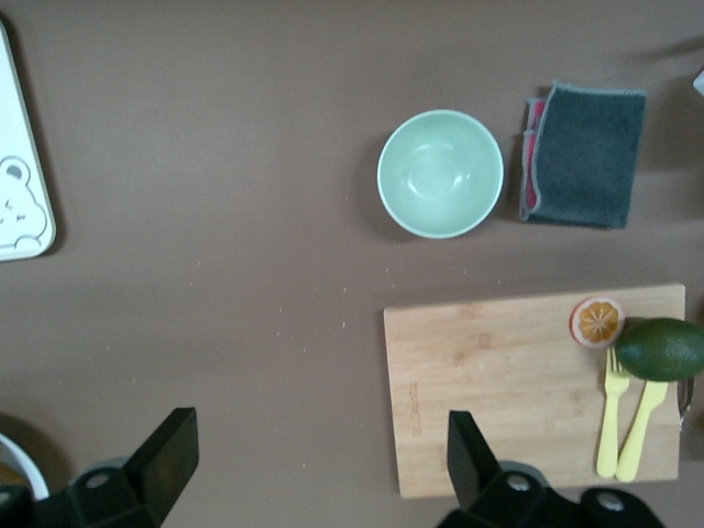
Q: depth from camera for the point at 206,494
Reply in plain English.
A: The range from the camera to the point at 206,494 is 54.1 centimeters.
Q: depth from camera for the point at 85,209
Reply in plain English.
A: The range from the camera to the point at 85,209 is 47.8 centimeters.
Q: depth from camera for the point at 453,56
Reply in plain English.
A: The range from the camera to the point at 453,56 is 43.6 centimeters.
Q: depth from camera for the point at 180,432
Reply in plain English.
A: The range from the camera to the point at 180,432 is 13.5 centimeters.
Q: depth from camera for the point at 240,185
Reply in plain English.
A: The range from the camera to the point at 240,185 is 46.7 centimeters.
